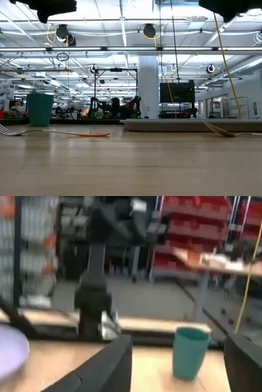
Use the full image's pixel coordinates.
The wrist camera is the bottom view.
Does a 4.8 cm opening suffice to grasp the cup seen at (189, 353) across its width?
No.

Need to know how long the cup seen at (189, 353) is before moving on.
11.7 cm.

